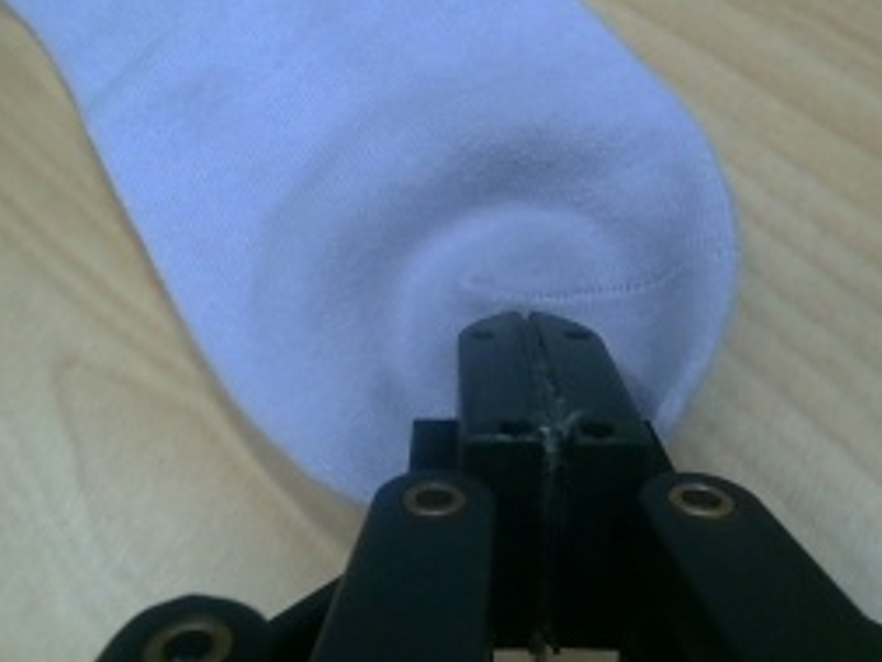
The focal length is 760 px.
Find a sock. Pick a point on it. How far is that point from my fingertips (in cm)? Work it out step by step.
Where the fingertips would meet: pixel (506, 404), depth ≈ 11.2 cm
Sock: pixel (404, 162), depth ≈ 10.7 cm
Ahead = object depth − fingertip depth = 10.7 − 11.2 = -0.5 cm
Right of the fingertips ≈ -1.5 cm
Down from the fingertips ≈ -3.4 cm
Straight-line distance = √(ahead² + right² + down²) = √((-0.5)² + (-1.5)² + (-3.4)²) = 3.7 cm
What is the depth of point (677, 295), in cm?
10.0
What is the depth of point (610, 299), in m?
0.101
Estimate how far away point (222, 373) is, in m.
0.116
